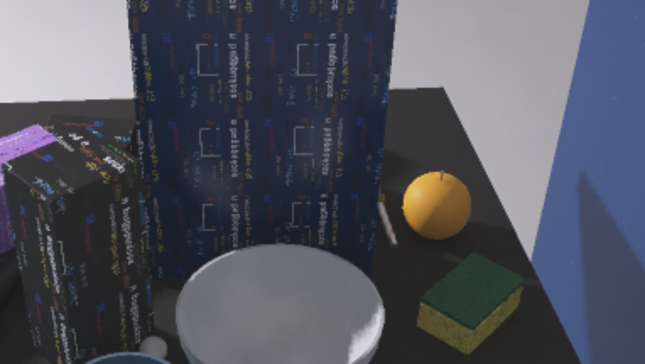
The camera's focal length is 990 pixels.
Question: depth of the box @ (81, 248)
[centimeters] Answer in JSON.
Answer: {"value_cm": 74.9}

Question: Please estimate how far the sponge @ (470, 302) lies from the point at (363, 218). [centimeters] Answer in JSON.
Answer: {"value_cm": 12.6}

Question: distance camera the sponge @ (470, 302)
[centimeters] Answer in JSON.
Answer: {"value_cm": 87.1}

